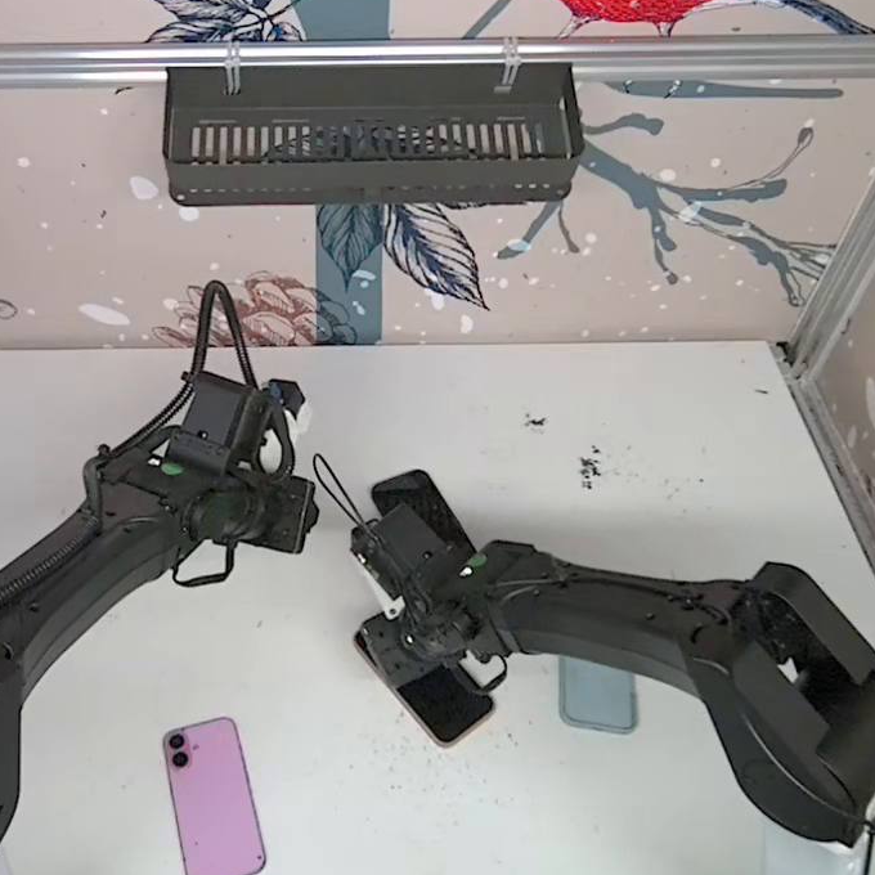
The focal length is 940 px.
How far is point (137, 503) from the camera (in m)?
0.628
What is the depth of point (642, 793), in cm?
87.6
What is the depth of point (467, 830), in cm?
85.4
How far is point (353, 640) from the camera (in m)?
0.951
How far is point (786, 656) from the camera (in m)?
0.561
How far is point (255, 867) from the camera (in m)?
0.830
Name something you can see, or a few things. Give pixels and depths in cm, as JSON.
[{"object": "purple phone", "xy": [216, 828], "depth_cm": 85.5}, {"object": "black wire basket", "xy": [228, 139], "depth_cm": 95.8}]
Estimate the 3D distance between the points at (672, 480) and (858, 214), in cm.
38.1
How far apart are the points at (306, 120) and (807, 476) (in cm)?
71.8
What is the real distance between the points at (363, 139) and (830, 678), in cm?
75.0
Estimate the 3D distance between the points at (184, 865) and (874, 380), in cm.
95.7
